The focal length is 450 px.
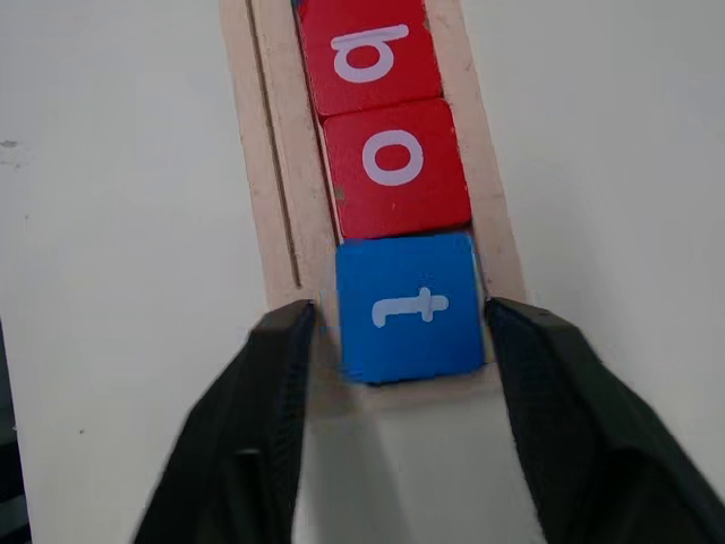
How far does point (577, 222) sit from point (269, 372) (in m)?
0.095

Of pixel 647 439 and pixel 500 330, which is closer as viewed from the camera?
pixel 647 439

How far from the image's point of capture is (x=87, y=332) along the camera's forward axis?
0.414 ft

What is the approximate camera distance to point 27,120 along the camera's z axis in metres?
0.133

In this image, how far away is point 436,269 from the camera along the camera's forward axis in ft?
0.337

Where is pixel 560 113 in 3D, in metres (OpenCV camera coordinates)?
(0.057, -0.043, 0.125)

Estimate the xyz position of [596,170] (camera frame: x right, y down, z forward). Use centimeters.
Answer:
(6.7, -2.7, 12.5)

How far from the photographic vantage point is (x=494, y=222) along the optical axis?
116 mm

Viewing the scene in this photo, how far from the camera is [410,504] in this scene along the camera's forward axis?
11.2 centimetres

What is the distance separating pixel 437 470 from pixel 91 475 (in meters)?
0.094

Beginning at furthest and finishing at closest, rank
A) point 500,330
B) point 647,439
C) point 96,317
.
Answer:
point 96,317 → point 500,330 → point 647,439

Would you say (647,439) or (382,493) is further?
(382,493)

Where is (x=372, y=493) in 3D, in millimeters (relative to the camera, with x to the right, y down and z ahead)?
(4, 57, 113)

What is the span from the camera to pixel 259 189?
118 millimetres

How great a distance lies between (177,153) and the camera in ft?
0.418

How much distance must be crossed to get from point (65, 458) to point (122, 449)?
1.6 centimetres

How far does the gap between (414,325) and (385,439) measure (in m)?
0.034

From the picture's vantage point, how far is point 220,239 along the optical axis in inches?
4.90

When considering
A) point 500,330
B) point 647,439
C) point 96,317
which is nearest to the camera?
point 647,439

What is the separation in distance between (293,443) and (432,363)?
36 millimetres

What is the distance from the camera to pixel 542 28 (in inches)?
5.01

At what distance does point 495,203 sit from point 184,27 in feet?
0.334
